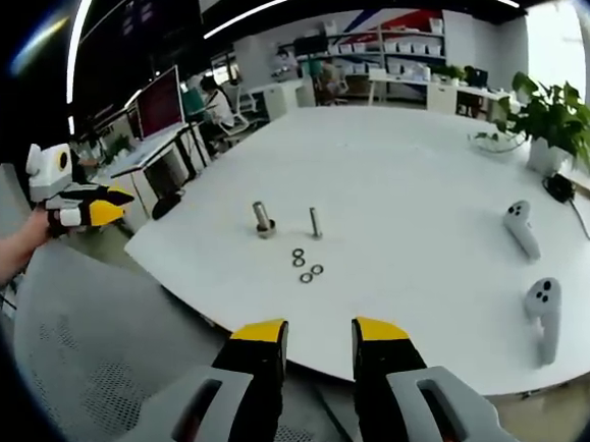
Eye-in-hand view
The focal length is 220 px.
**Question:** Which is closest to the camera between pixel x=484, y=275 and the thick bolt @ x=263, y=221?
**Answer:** pixel x=484, y=275

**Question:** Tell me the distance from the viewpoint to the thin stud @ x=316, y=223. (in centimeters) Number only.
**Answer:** 34.6

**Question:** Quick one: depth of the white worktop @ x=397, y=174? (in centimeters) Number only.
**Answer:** 46.3

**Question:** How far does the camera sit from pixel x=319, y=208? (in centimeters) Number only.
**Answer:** 42.4

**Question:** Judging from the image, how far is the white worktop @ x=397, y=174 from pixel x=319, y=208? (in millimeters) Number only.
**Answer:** 215

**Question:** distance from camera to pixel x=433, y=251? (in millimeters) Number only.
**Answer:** 286

